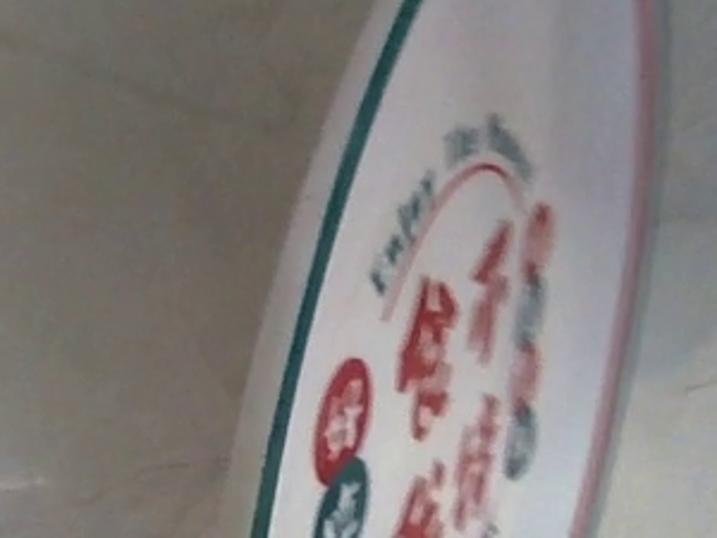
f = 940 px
Nearer to camera: the spot at pixel [605, 135], or the lettered plate at [467, 367]?
Answer:
the lettered plate at [467, 367]
Checking: how far is the spot at pixel [713, 214] from my camera right now? Answer in cm.
Answer:
approximately 23.9 centimetres
Could you figure out which of the spot at pixel [371, 295] and the spot at pixel [517, 197] is farther away?
Answer:
the spot at pixel [517, 197]
